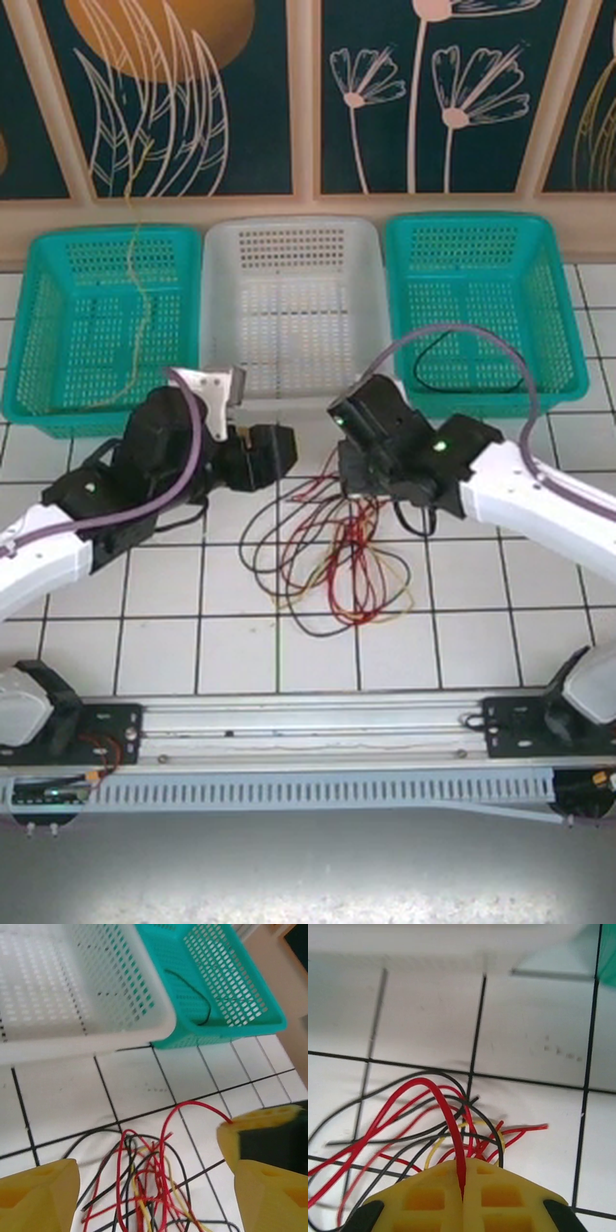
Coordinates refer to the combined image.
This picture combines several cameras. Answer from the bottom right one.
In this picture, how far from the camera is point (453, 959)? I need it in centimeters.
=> 19.4
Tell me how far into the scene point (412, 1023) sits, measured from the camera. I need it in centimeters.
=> 24.1
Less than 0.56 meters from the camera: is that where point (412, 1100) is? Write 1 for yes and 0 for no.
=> 1
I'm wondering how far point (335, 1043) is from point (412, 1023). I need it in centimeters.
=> 8.0
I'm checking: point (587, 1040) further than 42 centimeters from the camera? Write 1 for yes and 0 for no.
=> 0
